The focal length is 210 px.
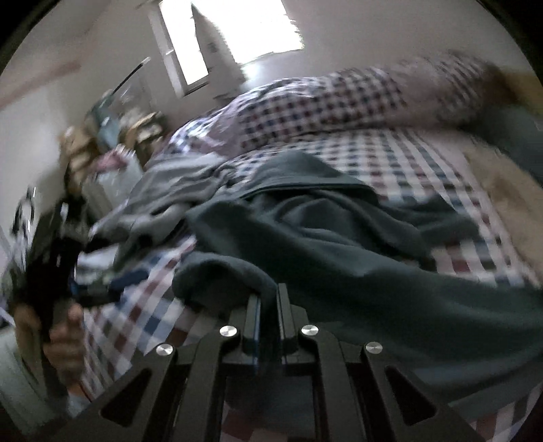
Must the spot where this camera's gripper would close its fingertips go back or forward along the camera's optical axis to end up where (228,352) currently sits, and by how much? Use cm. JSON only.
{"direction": "back", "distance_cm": 5.9}

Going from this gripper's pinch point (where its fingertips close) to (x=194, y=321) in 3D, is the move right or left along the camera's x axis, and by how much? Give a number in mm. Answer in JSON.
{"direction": "left", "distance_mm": 78}

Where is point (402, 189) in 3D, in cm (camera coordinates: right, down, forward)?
(23.4, -8.1, 30.3)

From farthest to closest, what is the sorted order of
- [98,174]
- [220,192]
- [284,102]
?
[98,174], [284,102], [220,192]

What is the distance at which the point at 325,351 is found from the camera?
0.066m

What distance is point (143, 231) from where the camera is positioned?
32.4 cm

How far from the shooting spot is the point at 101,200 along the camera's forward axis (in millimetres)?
1035

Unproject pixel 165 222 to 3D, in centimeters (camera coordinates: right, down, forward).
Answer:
(-19.1, -2.7, 35.6)

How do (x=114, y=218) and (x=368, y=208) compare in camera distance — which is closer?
(x=368, y=208)

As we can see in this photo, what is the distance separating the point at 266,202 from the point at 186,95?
155.1 cm

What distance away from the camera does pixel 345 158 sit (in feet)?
1.497

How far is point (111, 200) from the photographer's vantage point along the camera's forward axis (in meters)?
1.052

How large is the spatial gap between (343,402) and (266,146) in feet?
2.623

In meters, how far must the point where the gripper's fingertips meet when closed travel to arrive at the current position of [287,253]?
0.046

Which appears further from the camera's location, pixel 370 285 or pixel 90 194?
pixel 90 194

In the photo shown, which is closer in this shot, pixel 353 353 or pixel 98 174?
pixel 353 353

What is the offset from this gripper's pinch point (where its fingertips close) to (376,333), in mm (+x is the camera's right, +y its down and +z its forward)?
(81, 37, 1)

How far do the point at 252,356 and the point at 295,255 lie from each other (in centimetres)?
10.4

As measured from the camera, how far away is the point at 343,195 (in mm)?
233

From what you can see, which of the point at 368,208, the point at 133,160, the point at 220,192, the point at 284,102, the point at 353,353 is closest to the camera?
the point at 353,353

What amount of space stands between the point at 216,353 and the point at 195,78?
174.9 centimetres

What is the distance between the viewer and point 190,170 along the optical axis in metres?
0.472

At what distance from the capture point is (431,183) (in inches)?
11.51

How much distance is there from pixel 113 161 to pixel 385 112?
1525 millimetres

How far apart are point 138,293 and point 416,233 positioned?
1.234ft

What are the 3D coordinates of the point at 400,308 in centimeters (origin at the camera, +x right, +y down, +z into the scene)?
(9.9, 5.4, 12.7)

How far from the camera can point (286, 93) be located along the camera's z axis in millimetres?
664
